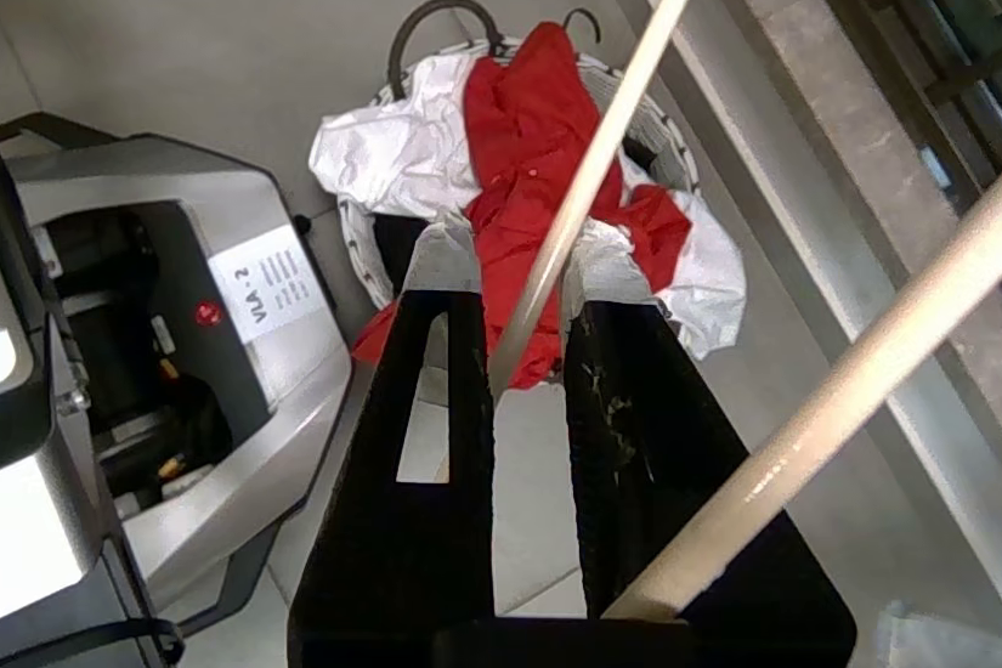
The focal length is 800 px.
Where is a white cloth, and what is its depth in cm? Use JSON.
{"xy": [386, 152], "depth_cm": 78.7}
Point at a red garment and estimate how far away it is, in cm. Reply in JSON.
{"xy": [532, 119], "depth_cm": 78.2}
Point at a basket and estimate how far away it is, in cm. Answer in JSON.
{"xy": [651, 128], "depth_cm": 84.1}
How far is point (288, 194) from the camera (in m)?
1.117
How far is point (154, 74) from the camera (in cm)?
114.4
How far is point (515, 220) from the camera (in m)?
0.729
